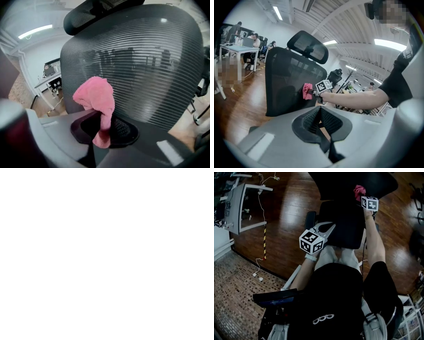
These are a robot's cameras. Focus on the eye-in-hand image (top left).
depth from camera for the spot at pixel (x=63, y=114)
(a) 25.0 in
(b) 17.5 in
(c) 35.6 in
(c)
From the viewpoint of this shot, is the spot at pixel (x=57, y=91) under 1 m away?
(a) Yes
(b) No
(b)
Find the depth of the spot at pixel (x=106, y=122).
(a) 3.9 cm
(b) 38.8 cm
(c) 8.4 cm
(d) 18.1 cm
(c)
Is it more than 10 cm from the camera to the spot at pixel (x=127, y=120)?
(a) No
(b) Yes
(a)
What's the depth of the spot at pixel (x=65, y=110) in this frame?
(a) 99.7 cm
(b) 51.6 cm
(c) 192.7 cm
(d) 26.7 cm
(a)
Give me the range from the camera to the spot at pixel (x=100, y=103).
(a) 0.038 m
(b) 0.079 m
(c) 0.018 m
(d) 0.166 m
(b)
